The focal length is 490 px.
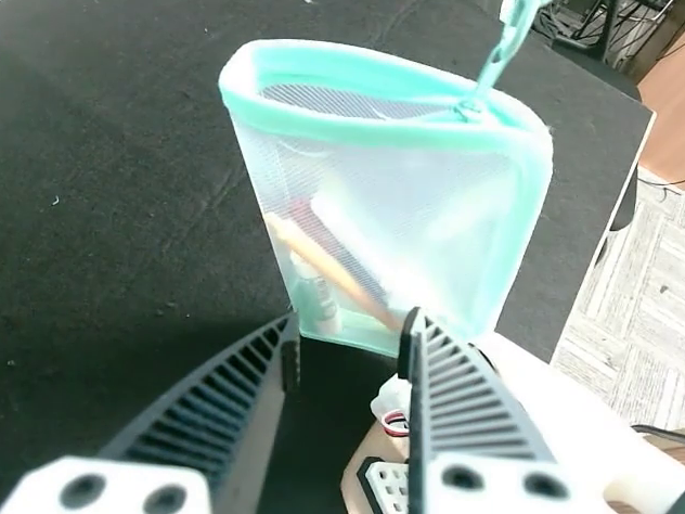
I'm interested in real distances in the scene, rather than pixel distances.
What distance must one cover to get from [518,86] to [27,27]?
18.78 inches

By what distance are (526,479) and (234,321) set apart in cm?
29.8

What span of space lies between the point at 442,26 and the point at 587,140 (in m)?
0.197

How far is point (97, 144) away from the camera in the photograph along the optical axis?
0.396 metres

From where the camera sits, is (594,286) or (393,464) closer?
(393,464)

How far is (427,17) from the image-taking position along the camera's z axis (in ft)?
1.785

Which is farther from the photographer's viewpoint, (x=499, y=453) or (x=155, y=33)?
(x=155, y=33)

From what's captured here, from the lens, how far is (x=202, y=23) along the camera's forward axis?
1.565 feet

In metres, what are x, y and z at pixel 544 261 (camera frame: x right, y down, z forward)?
(0.176, 0.004, 0.433)

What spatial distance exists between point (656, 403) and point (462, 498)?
5.196ft

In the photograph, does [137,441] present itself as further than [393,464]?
No

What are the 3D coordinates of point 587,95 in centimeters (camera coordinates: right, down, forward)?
(26.4, -17.3, 53.6)

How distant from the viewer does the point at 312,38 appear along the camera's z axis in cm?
49.8

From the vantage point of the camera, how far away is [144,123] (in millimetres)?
414

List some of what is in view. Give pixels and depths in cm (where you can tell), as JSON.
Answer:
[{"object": "pale patterned floor", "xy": [636, 278], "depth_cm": 153.9}, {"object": "mesh pouch", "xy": [409, 213]}, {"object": "wooden pencil", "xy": [323, 266]}]

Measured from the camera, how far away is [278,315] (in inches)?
14.26

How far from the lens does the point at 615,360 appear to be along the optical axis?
4.586ft

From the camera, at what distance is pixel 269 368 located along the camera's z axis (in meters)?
0.114
